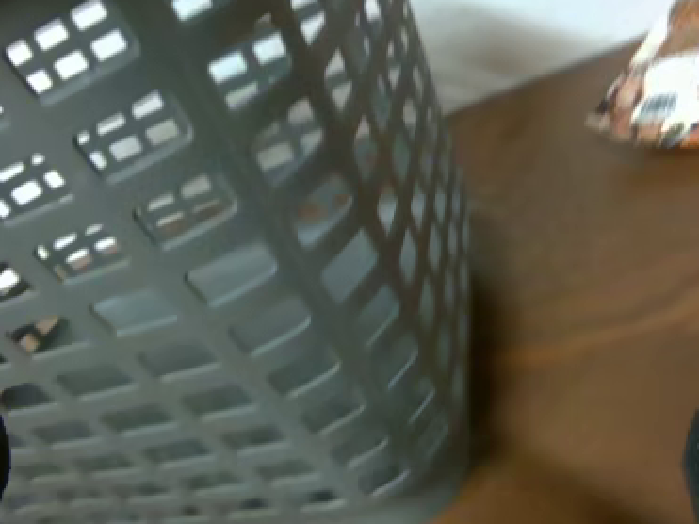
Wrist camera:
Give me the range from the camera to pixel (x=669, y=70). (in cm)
40.1 cm.
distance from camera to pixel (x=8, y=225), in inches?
6.3 in.
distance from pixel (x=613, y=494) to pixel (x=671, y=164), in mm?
230 mm.
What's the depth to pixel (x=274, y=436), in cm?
23.1 cm.
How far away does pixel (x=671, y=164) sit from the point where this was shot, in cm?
38.2 cm.
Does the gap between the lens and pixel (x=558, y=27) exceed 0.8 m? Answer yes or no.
No.
